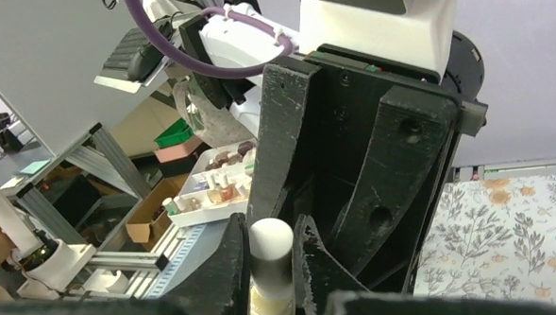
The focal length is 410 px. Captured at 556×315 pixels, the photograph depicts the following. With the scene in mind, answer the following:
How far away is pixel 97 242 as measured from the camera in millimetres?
2568

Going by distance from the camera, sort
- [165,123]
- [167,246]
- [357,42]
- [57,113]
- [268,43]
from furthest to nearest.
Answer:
[165,123] → [57,113] → [167,246] → [268,43] → [357,42]

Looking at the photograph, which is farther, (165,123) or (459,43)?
(165,123)

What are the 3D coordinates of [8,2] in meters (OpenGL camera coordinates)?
(-1.316, 0.754, -1.984)

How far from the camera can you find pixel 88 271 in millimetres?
981

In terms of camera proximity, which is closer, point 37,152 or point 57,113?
point 57,113

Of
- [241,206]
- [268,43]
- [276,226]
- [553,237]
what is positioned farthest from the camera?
[241,206]

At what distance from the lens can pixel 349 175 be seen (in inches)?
6.81

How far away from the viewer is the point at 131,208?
2.60 m

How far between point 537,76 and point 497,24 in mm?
107

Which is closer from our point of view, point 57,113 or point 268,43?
point 268,43

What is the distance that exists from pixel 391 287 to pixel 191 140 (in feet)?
7.84

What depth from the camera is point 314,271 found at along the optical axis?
3.47 inches

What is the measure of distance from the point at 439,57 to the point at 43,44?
2381mm

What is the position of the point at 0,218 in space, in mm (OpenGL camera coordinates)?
(-631, -140, -913)

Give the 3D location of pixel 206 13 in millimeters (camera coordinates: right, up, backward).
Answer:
(-78, 156, -448)

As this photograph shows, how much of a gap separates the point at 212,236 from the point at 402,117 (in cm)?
79.0

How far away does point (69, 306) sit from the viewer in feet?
0.11

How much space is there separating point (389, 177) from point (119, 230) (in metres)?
2.43

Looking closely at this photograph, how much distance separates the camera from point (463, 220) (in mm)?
619

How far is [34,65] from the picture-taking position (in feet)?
6.73

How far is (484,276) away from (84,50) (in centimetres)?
230.6

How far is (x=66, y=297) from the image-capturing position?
2.995 ft
